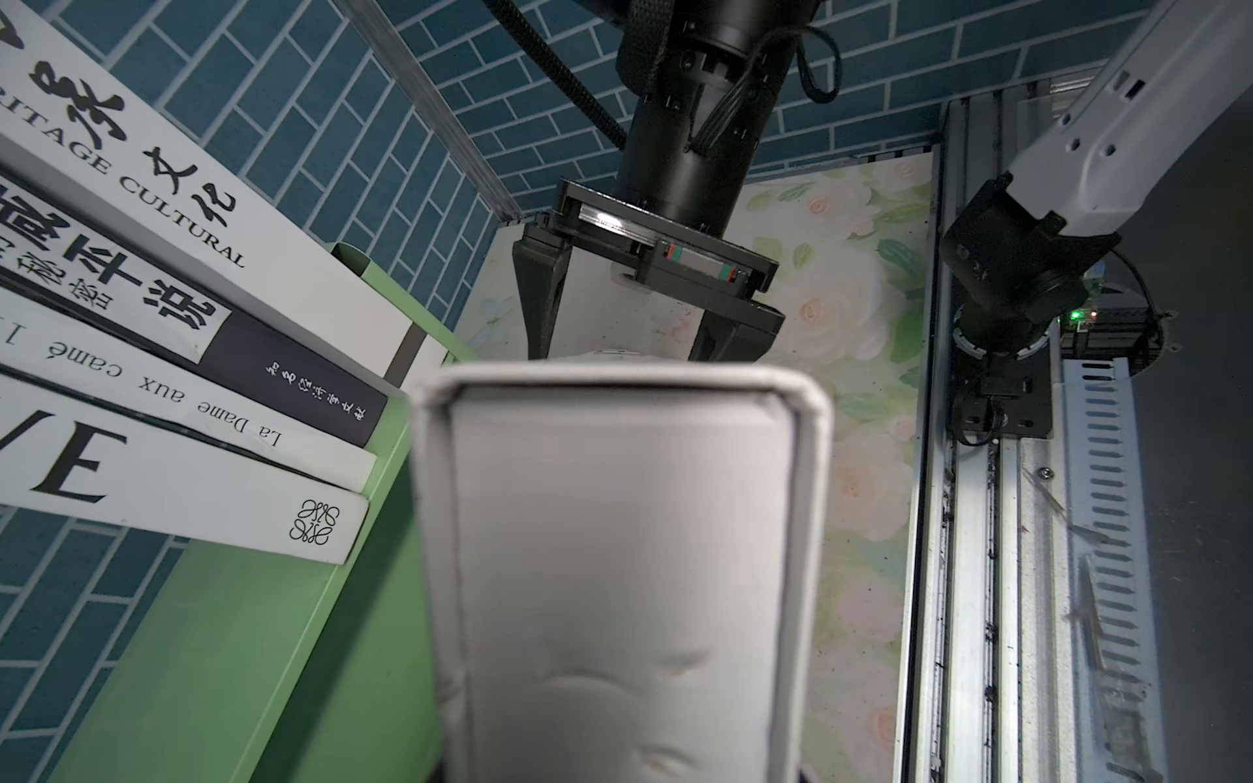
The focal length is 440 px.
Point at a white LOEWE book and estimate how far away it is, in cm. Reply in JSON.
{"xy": [89, 142], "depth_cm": 16.7}
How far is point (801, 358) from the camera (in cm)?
49.6
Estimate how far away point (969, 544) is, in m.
0.370
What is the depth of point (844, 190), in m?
0.560
